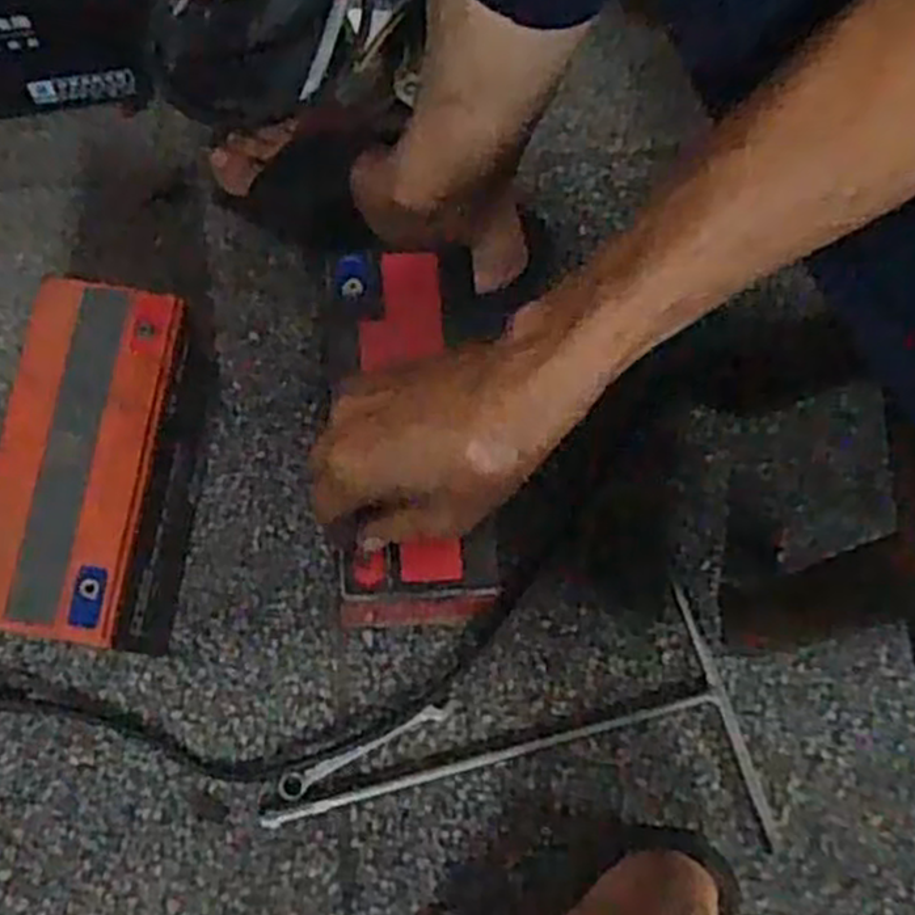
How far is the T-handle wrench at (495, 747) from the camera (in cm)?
59.5
